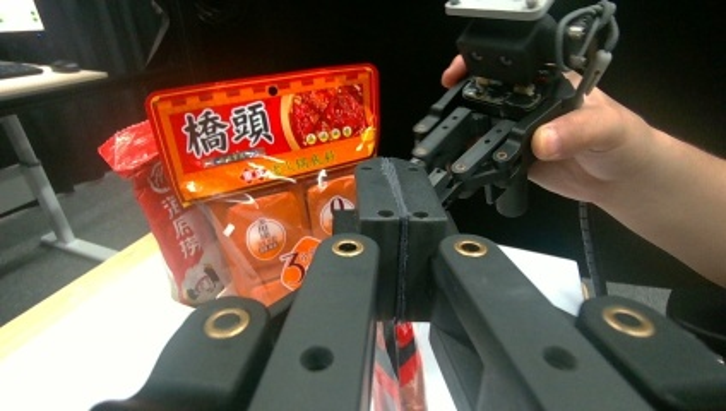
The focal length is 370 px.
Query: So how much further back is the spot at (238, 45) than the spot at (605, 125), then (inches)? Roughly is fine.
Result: Roughly 41 inches.
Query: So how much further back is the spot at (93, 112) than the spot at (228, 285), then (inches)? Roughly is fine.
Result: Roughly 66 inches.
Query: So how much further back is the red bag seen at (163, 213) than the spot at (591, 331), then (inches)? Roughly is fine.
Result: Roughly 9 inches.
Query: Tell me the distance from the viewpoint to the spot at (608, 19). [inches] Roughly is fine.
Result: Roughly 8 inches.
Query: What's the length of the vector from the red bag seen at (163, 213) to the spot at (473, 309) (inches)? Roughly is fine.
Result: Roughly 11 inches.
